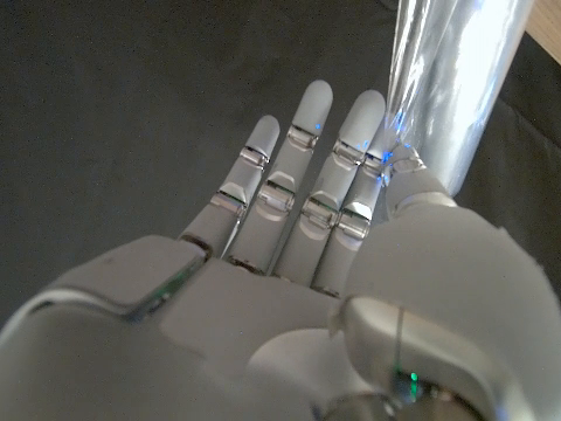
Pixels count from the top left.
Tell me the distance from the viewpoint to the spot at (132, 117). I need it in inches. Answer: 15.1in
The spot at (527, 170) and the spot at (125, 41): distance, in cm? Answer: 63.0cm
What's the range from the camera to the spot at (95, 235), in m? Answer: 0.402m
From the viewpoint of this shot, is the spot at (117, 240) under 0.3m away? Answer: Nope
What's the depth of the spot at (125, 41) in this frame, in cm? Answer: 37.5cm
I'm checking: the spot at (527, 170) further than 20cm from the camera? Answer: Yep
